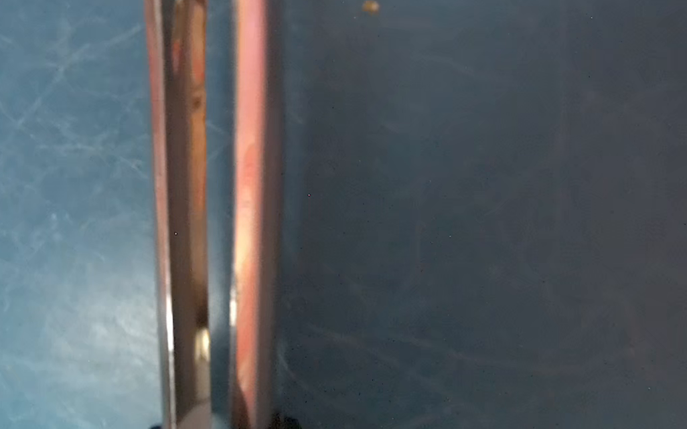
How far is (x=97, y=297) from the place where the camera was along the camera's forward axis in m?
0.097

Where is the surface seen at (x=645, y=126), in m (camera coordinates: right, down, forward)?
(0.048, -0.014, 0.093)

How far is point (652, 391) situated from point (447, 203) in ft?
0.157

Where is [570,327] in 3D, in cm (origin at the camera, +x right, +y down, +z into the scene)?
(4.0, 1.9, 10.0)

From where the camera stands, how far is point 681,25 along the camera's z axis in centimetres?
9.0

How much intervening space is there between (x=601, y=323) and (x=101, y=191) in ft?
0.335

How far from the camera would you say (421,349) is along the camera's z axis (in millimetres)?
101

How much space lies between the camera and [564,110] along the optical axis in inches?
3.62

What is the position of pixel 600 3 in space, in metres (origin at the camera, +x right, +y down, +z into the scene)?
(0.041, -0.033, 0.089)

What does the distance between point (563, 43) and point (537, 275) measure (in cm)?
3.9

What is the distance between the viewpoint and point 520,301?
99 mm

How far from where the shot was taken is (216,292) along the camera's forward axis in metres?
0.091

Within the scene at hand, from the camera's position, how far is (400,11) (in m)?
0.087

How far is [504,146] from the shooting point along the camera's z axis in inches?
3.66

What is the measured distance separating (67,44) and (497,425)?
117mm

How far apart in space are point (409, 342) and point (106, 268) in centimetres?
6.9

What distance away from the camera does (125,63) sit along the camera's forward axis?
0.284ft
